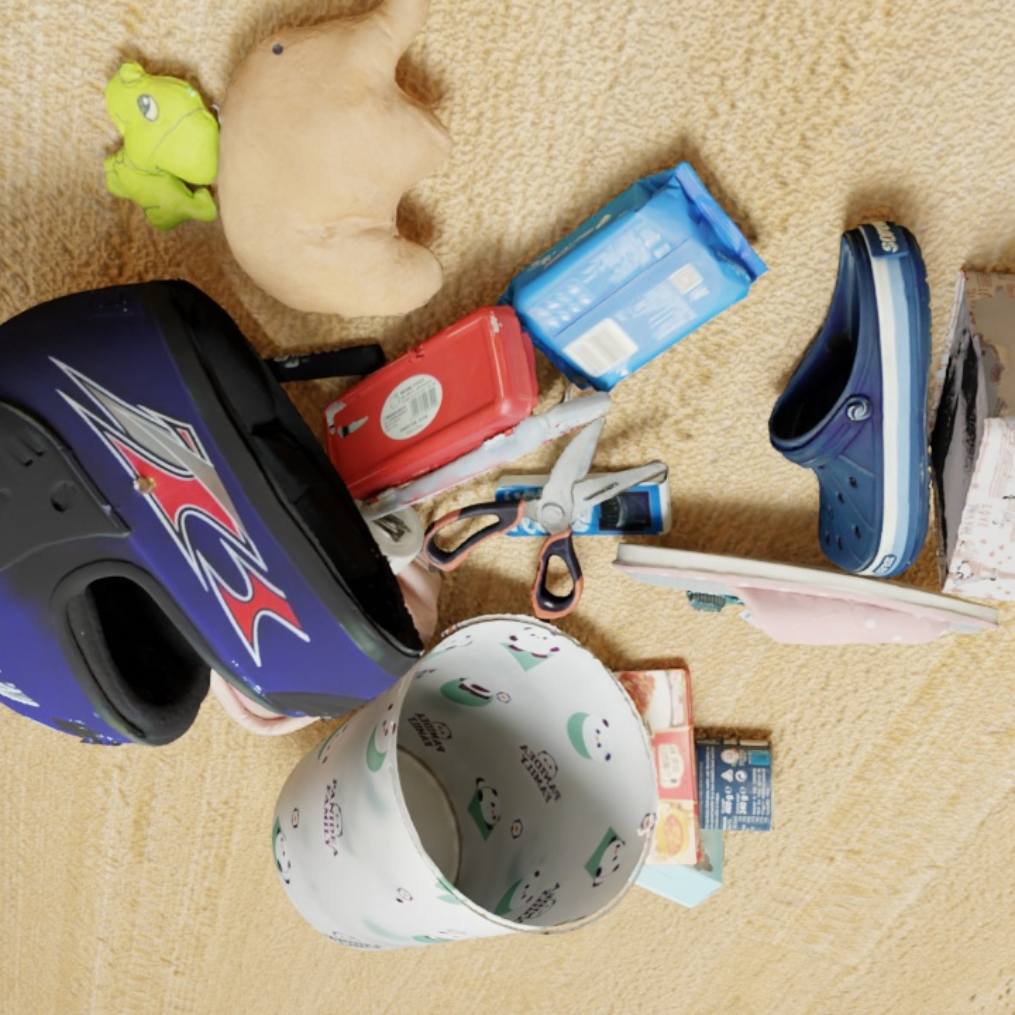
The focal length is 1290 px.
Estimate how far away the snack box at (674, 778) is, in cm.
103.3
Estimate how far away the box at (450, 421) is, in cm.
85.9
